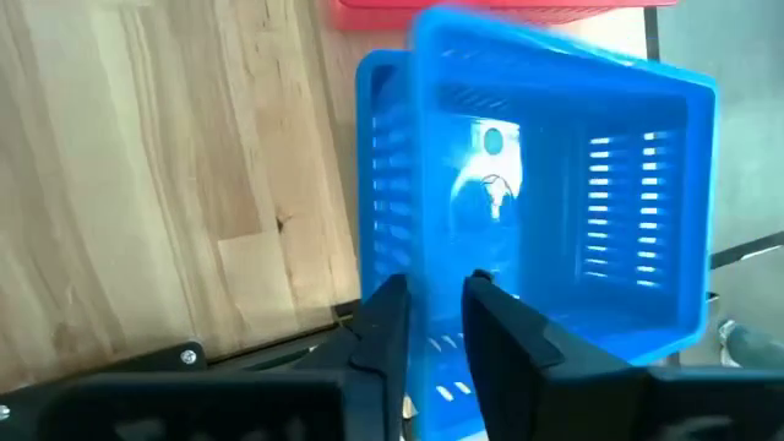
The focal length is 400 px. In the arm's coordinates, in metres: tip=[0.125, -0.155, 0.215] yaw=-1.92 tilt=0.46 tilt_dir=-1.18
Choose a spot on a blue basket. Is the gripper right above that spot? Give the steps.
Blue basket: at (537, 136)
Going straight down, the gripper lands at: (312, 230)
Gap right in the picture ≈ 0.091 m
Gap up in the picture ≈ 0.059 m
Picture right, in the arm's axes = (cos(yaw), sin(yaw)) = (cos(-1.92), sin(-1.92)) = (-0.342, -0.940)
Picture up, in the arm's axes = (-sin(yaw), cos(yaw)) = (0.940, -0.342)
Move = gap right × picture right + gap up × picture up = 0.091 × (-0.342, -0.940) + 0.059 × (0.940, -0.342) = (0.024, -0.106) m
Target = tip + move = (0.125, -0.155) + (0.024, -0.106) = (0.149, -0.261) m
Distance to move = √(0.024² + (-0.106)²) = 0.109 m
Lined up (within 0.02 m)? 0.109 ≥ 0.02, so no
